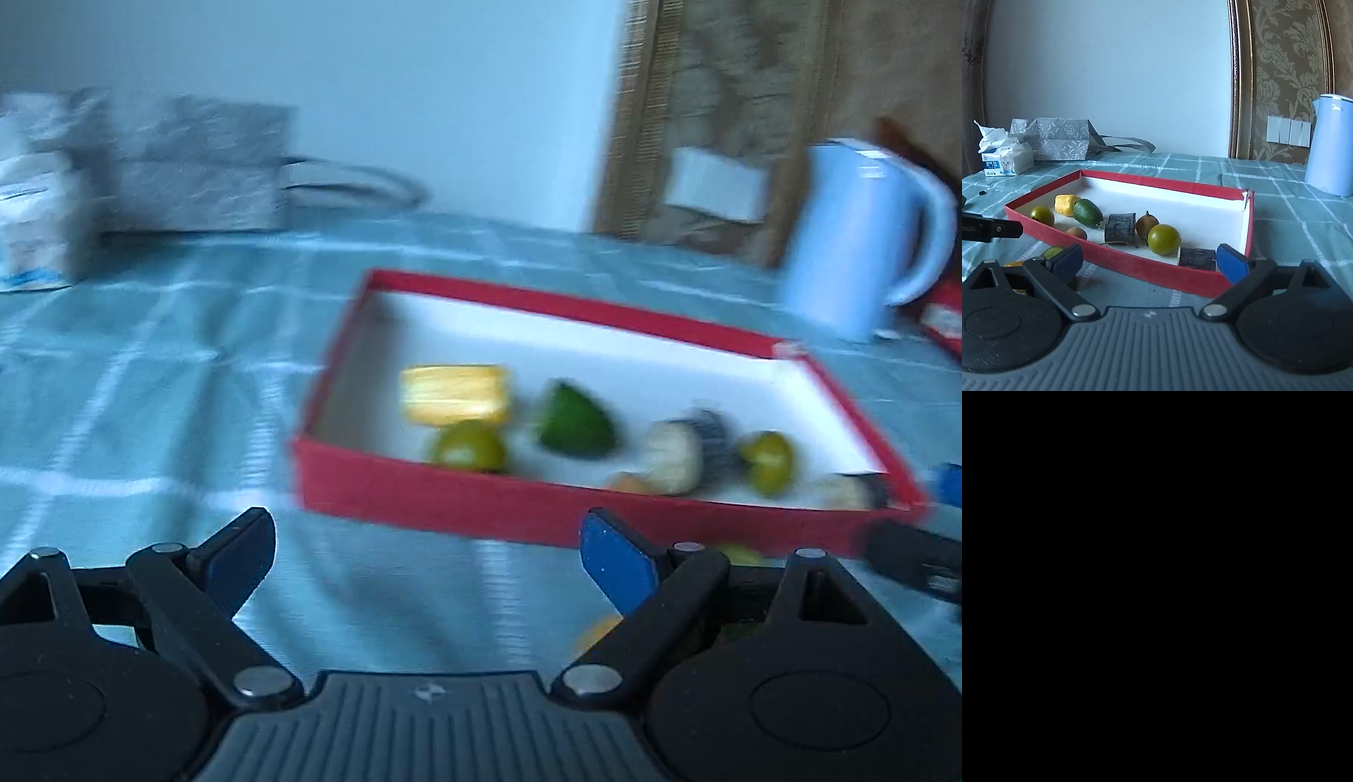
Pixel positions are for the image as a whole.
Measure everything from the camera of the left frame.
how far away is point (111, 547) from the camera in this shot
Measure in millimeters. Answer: 161 millimeters
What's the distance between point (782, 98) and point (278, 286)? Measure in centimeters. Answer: 84.2 centimeters
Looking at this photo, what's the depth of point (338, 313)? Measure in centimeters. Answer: 35.7 centimeters
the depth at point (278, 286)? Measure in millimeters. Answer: 378 millimeters
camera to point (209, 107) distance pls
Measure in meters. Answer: 0.400 meters
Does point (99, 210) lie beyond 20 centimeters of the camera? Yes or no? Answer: yes
